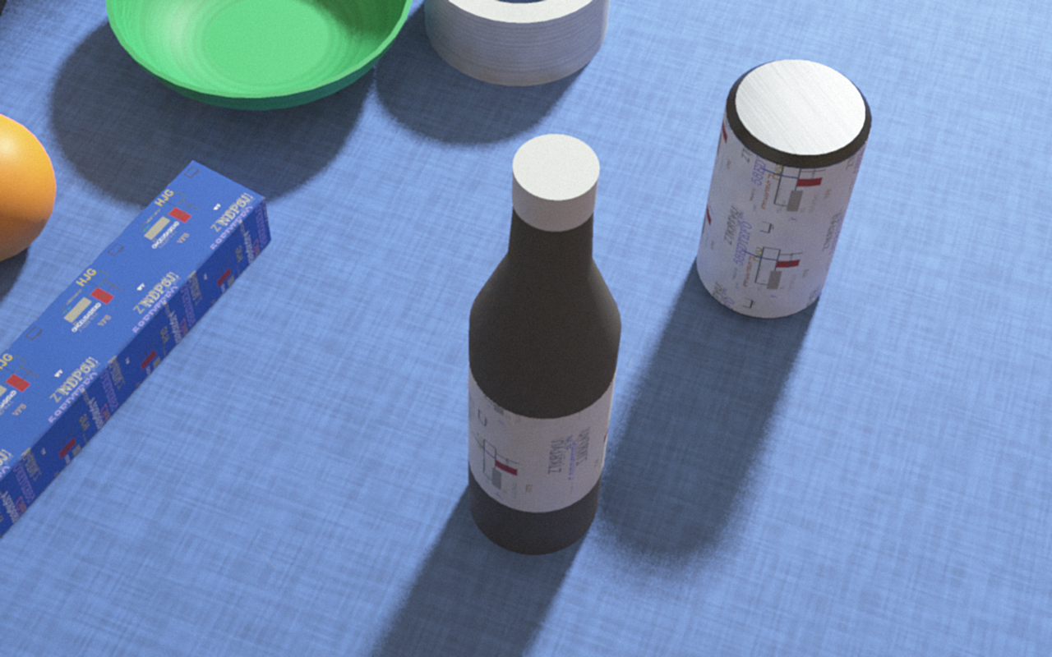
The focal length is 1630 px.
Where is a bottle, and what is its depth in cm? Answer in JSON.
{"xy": [542, 360], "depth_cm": 61.4}
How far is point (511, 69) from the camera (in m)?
0.890
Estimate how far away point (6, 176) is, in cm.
77.4
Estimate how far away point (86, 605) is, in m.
0.713
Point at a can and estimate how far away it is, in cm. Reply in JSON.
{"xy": [781, 186], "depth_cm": 72.8}
